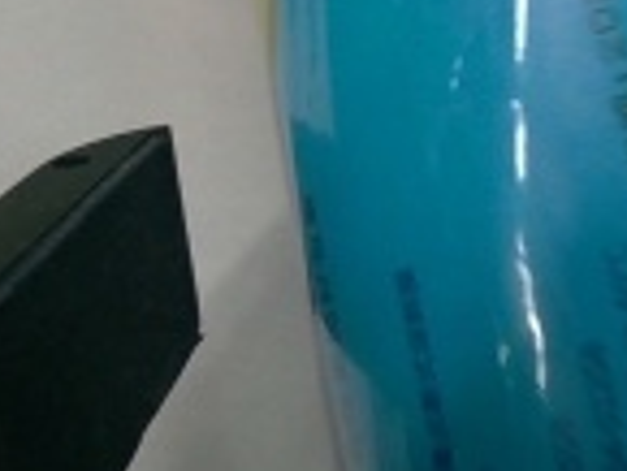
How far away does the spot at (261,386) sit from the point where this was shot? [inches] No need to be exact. Roughly 5 in from the viewpoint.
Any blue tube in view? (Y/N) Y
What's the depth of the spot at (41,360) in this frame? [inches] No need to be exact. That's 3 in.
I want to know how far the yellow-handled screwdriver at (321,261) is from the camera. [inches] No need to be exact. This photo doesn't show any yellow-handled screwdriver.
